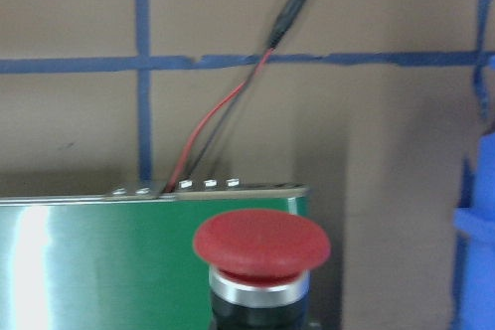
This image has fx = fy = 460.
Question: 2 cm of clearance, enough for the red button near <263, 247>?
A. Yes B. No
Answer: B

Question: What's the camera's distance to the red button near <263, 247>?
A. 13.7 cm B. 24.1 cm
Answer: A

